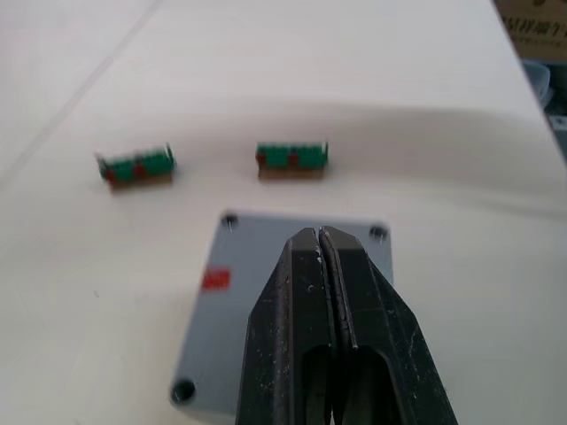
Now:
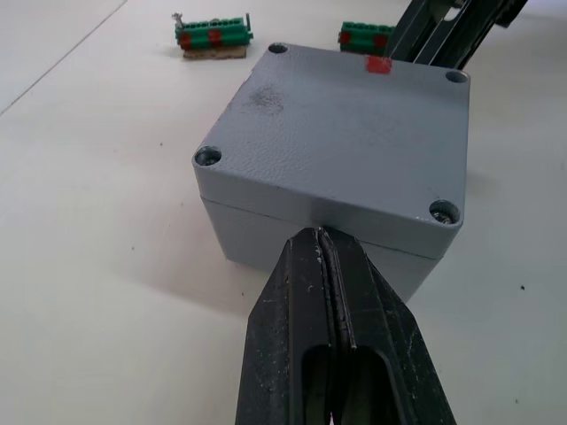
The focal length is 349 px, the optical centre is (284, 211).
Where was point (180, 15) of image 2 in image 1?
[103, 159]
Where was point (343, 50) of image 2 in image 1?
[261, 169]
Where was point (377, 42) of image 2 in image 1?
[290, 161]
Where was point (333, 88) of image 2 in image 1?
[246, 267]
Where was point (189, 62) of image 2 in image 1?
[116, 195]
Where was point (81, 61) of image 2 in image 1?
[4, 207]
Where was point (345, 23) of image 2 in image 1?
[259, 146]
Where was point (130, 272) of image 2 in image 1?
out of view
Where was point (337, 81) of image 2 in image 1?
[250, 257]
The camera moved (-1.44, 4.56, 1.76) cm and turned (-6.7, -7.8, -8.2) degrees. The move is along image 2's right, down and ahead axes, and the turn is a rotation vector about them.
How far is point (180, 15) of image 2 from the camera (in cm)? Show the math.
In image 1: (103, 159)
Lens distortion: small
Corrected for the turn = (103, 159) rotated by (6.7, 7.8, 8.2) degrees = (167, 99)
Shift in y = 99 − 15 = 84 px
Pixels from centre = 99 − 211 = -112 px
Depth = (focal length × move down − pixels from centre × move ahead) / shift = (349 × 4.56 − (-112) × 1.76) / 84 = (1591.44 − (-197.12)) / 84 = 1788.56 / 84 = 21.3 cm
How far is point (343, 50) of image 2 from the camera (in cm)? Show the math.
In image 1: (261, 169)
Lens distortion: small
Corrected for the turn = (261, 169) rotated by (6.7, 7.8, 8.2) degrees = (318, 127)
Shift in y = 127 − 50 = 77 px
Pixels from centre = 127 − 211 = -84 px
Depth = (focal length × move down − pixels from centre × move ahead) / shift = (349 × 4.56 − (-84) × 1.76) / 77 = (1591.44 − (-147.84)) / 77 = 1739.28 / 77 = 22.6 cm
